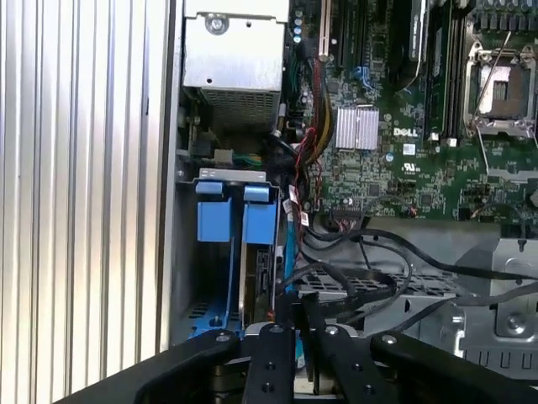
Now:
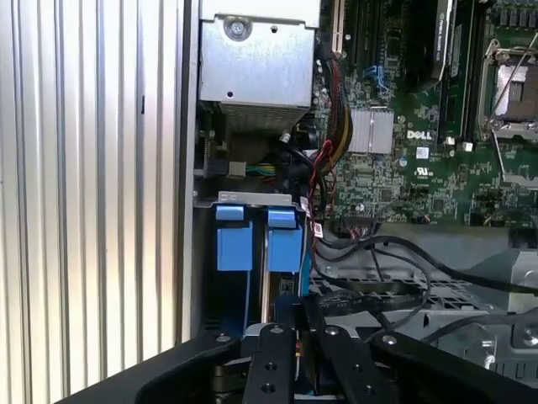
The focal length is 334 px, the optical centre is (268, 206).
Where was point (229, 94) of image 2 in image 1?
[209, 81]
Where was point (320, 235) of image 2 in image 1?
[306, 223]
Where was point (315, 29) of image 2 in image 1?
[285, 24]
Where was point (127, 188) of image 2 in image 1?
[130, 181]
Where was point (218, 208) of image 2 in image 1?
[199, 183]
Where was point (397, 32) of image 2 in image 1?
[382, 37]
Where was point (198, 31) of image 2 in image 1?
[182, 27]
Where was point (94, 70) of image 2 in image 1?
[104, 75]
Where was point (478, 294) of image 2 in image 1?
[464, 285]
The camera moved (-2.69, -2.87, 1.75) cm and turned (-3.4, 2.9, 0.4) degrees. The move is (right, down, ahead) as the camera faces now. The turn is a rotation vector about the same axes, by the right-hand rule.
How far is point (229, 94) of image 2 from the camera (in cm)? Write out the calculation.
In image 1: (209, 81)
Lens distortion: small
Corrected for the turn = (209, 81) rotated by (3.4, -2.9, -0.4) degrees = (189, 57)
Shift in x = 189 - 229 = -40 px
Pixels from centre = 189 - 268 = -79 px
Depth = (focal length · move right - pixels from centre · move ahead) / shift = (334 · (-2.69) - (-79) · 1.75) / (-40) = (-898.46 - (-138.25)) / (-40) = -760.21 / (-40) = 19.0 cm
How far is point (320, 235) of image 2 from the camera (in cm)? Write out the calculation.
In image 1: (306, 223)
Lens distortion: small
Corrected for the turn = (306, 223) rotated by (3.4, -2.9, -0.4) degrees = (289, 203)
Shift in y = 203 - 235 = -32 px
Pixels from centre = 203 - 206 = -3 px
Depth = (focal length · move down - pixels from centre · move ahead) / shift = (334 · (-2.87) - (-3) · 1.75) / (-32) = (-958.58 - (-5.25)) / (-32) = -953.33 / (-32) = 29.8 cm
